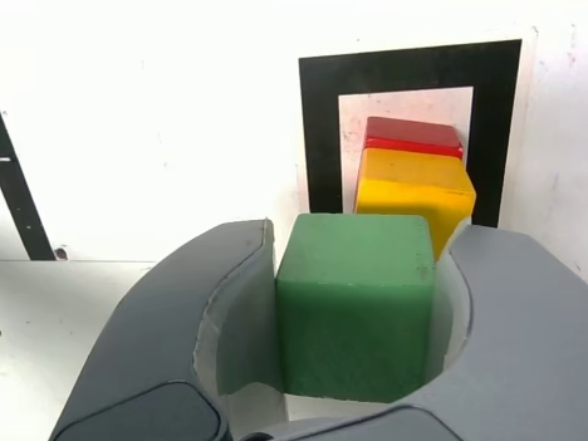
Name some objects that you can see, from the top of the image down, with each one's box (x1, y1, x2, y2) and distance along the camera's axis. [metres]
- red cube: [364, 117, 464, 160]; 0.213 m
- yellow cube: [356, 148, 476, 259]; 0.167 m

